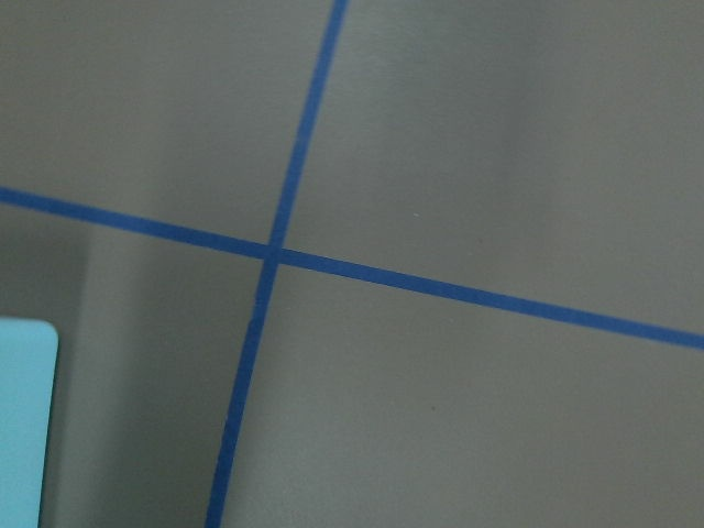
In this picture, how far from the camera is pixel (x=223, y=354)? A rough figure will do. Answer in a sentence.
Along the camera's viewing axis, pixel (x=223, y=354) is 34 centimetres out.
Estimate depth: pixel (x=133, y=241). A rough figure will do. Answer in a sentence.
Seen from the camera, pixel (x=133, y=241) lies at a depth of 34 centimetres.
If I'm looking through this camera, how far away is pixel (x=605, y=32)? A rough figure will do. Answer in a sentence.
The distance from the camera to pixel (x=605, y=32) is 35 centimetres.
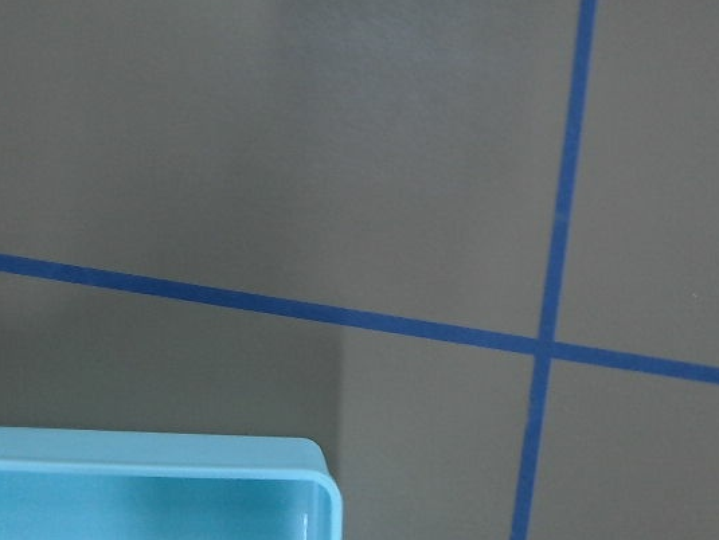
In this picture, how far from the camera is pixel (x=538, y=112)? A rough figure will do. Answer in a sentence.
Along the camera's viewing axis, pixel (x=538, y=112) is 38 centimetres out.
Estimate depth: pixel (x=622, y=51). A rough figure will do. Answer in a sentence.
Seen from the camera, pixel (x=622, y=51) lies at a depth of 39 centimetres.
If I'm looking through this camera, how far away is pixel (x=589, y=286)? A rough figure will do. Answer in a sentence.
The distance from the camera to pixel (x=589, y=286) is 38 centimetres.
